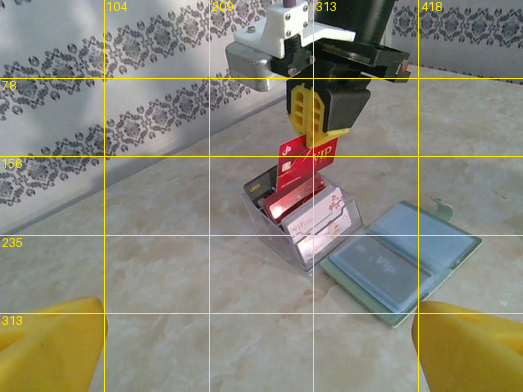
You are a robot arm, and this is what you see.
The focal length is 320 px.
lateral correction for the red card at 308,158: Right by 50 mm.
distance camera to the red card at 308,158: 326 mm.
